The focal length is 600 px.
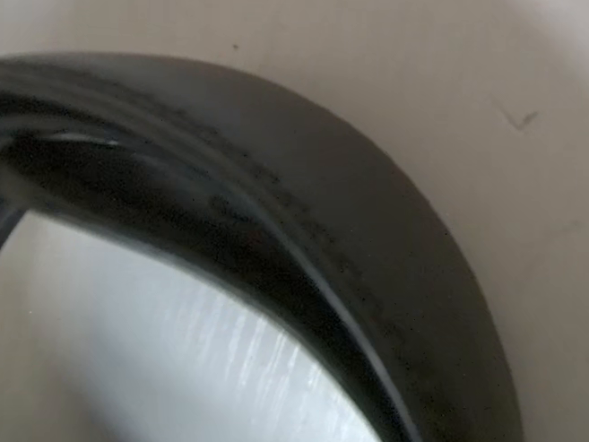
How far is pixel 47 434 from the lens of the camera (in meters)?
0.16

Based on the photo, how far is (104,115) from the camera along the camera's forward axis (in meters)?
0.09

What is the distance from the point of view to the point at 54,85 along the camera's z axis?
3.72 inches

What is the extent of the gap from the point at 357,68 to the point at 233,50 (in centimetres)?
2.5

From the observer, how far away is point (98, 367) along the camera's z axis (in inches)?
5.91

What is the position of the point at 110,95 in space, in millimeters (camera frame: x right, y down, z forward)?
(-23, -16, 91)

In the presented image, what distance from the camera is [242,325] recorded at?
130mm

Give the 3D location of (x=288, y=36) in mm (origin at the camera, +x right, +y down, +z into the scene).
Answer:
(0, -31, 110)

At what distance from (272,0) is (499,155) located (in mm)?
48

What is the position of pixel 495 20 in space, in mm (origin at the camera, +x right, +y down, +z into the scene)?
(32, -30, 91)

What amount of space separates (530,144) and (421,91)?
20 mm

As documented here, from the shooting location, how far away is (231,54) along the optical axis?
0.12m

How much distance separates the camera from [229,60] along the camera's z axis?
11.8 cm

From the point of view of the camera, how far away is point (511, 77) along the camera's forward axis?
0.09 m

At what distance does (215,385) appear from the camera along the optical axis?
5.36 inches
